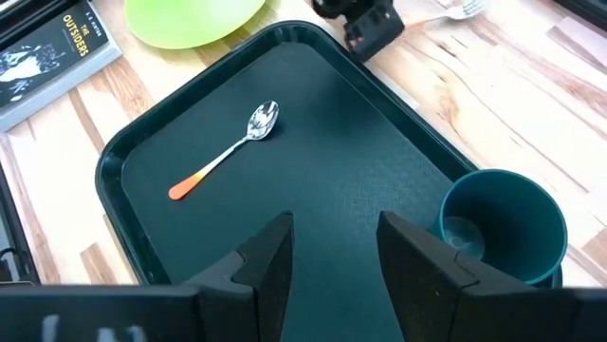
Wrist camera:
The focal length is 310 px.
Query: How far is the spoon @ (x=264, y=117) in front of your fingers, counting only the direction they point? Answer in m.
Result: 0.300 m.
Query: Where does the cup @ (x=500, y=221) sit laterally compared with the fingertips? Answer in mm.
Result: Right by 165 mm.
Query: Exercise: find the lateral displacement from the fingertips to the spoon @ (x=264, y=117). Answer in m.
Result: Left by 0.067 m.
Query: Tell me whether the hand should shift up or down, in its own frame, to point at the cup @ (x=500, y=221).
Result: Down.
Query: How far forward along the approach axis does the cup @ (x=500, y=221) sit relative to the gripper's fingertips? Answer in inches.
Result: 6.0 in.
